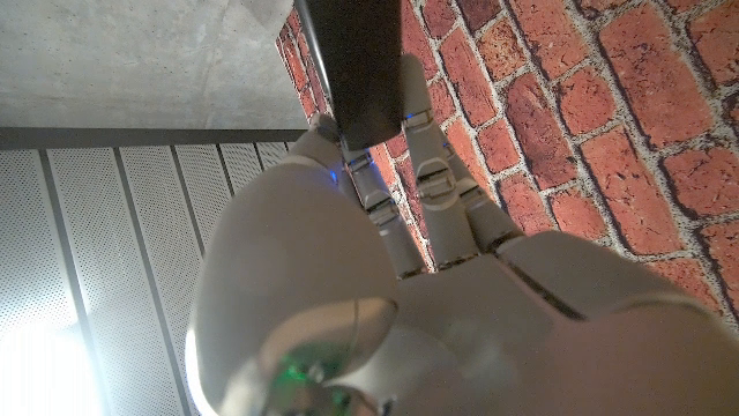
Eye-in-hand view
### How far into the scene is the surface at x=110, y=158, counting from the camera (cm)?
107.0 cm

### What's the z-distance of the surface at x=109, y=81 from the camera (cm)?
89.3 cm

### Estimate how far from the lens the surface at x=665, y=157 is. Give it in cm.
35.7 cm

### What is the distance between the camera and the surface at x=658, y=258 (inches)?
14.9 in

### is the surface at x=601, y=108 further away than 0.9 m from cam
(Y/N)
N

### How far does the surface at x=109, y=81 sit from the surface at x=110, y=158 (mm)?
325 mm

